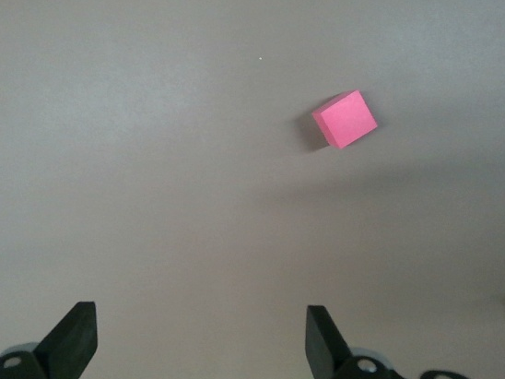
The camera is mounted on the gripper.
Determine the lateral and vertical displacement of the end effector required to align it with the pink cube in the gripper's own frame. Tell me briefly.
Approximately 0.177 m right and 0.131 m up.

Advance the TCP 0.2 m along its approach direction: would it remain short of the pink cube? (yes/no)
Yes

